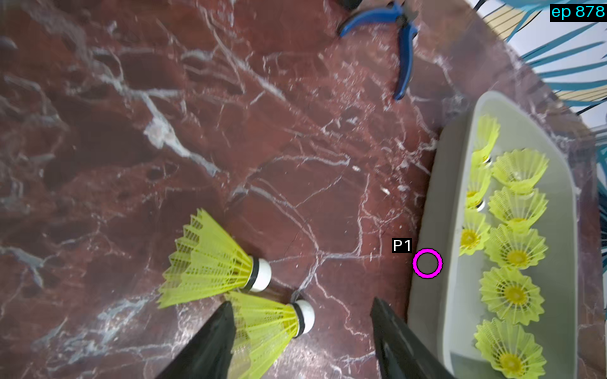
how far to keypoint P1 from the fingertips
20.6 centimeters.
